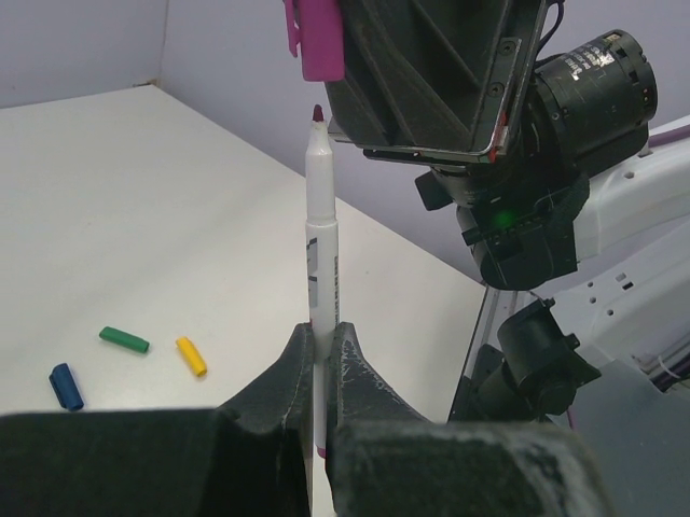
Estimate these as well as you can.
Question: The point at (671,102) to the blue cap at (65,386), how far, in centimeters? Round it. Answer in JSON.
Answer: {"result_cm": 75}

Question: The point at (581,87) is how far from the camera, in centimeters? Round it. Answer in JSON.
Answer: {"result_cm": 22}

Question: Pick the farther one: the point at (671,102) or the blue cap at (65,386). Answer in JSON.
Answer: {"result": "point at (671,102)"}

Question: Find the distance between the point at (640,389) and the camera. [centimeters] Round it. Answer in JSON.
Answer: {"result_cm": 64}

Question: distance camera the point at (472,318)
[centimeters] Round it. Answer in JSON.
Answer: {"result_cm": 61}

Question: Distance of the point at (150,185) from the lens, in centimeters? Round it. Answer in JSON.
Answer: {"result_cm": 56}

